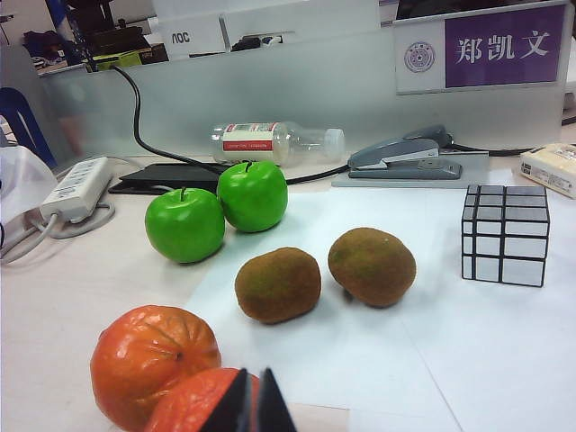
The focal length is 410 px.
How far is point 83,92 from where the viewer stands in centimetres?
77.5

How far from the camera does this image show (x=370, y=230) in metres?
0.33

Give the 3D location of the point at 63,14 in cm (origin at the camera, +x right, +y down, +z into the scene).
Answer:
(-48.9, -42.6, 87.2)

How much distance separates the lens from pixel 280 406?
0.275ft

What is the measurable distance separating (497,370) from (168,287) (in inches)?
11.53

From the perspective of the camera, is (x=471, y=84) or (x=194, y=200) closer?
(x=194, y=200)

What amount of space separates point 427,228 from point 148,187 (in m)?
0.43

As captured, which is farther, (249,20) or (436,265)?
(249,20)

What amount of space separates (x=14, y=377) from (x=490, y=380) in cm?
36.2

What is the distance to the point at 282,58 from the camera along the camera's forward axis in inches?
23.20

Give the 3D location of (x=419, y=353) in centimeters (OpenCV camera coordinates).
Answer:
(8.7, 9.5, 28.1)

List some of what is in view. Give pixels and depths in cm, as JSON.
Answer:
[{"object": "white sheet", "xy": [433, 341], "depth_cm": 28.8}]

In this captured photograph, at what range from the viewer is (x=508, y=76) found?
0.48 meters

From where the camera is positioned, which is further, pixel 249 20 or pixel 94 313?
pixel 249 20

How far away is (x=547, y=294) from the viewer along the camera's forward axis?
30.5 cm

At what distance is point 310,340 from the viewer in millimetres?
310

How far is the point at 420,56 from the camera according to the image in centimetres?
51.0

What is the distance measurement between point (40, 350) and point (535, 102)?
1.914ft
